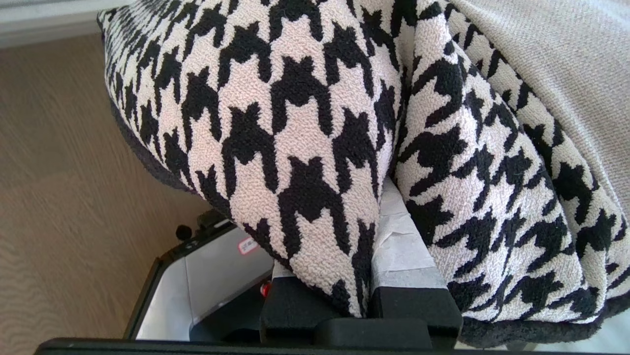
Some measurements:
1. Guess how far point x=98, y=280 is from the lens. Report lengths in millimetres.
Roughly 611 millimetres
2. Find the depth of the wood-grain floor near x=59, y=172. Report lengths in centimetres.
Roughly 57 centimetres
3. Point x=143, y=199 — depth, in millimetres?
Roughly 673 millimetres
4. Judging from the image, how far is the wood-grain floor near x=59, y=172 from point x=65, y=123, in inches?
Roughly 4 inches
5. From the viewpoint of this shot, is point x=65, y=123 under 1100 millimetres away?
Yes
